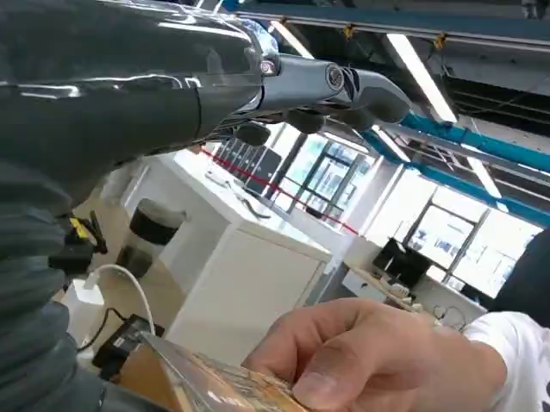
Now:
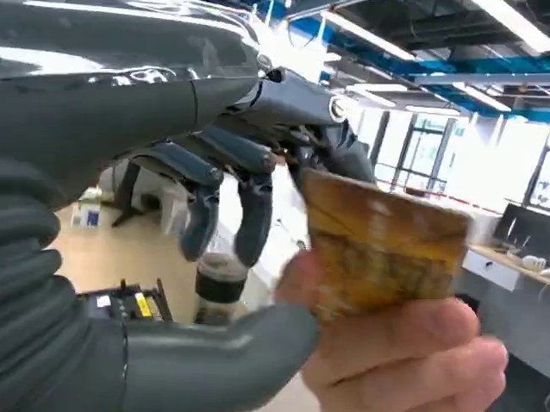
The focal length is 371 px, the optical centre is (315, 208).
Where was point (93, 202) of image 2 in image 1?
hidden
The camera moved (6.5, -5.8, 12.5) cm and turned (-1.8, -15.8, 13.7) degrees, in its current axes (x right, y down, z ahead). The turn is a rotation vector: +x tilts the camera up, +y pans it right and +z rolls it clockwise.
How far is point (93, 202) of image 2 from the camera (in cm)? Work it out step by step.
Match in image 1: hidden, so can't triangulate
Estimated depth: about 102.1 cm
